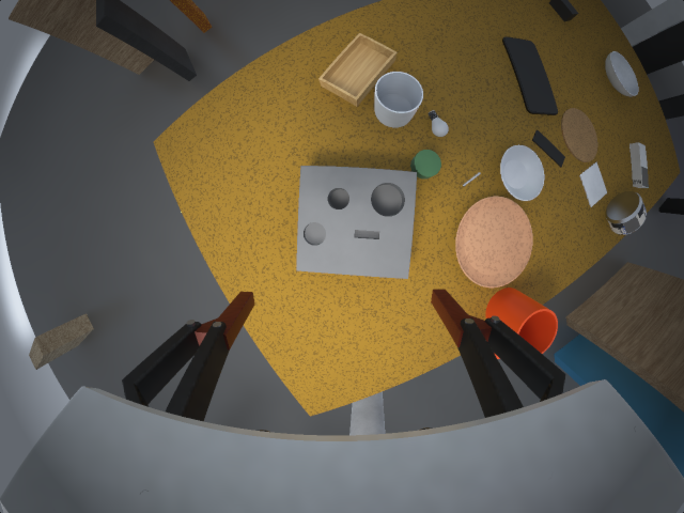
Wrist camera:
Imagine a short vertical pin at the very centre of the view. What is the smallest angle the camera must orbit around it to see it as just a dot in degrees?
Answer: 11°
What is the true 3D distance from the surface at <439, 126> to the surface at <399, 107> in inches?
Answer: 2.5 inches
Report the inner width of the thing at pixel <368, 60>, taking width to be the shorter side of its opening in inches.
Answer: 2.2 inches
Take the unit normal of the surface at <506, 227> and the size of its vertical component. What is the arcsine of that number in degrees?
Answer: 90°
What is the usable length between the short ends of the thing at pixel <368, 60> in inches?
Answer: 3.6 inches
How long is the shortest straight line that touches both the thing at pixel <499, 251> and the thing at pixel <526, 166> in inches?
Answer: 0.3 inches
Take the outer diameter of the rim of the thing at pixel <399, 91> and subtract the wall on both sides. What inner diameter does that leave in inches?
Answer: 2.1 inches
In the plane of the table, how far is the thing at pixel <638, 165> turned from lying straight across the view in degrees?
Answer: 89°
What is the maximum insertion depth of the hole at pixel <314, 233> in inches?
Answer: 0.3 inches
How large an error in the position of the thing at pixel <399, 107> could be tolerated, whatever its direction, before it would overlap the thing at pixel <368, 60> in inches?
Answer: 0.6 inches
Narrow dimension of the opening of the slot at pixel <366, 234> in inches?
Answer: 0.4 inches
